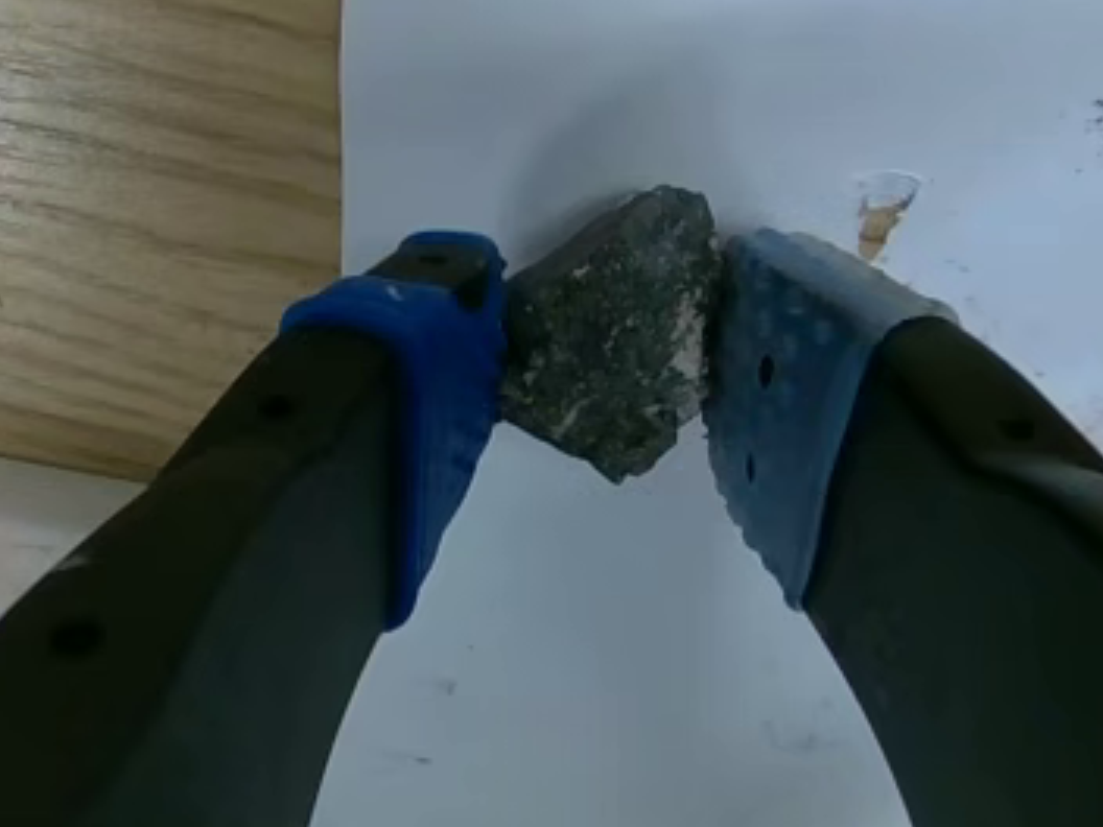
**What is the depth value of the dark grey mineral? Roughly is fine.**
5 inches

**Does the dark grey mineral fit in 2 inches of space side to side? (yes/no)**
yes

